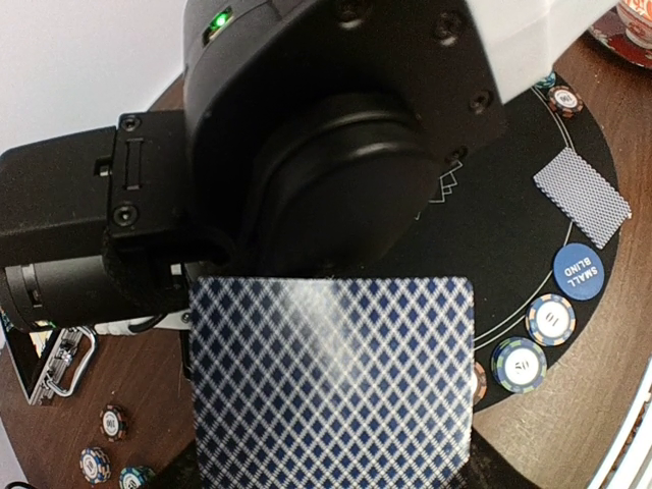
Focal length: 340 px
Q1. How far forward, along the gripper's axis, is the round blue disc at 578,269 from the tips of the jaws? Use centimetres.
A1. Estimated 14.4 centimetres.

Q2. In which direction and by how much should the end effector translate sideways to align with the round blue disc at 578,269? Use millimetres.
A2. Estimate: 195 millimetres to the right.

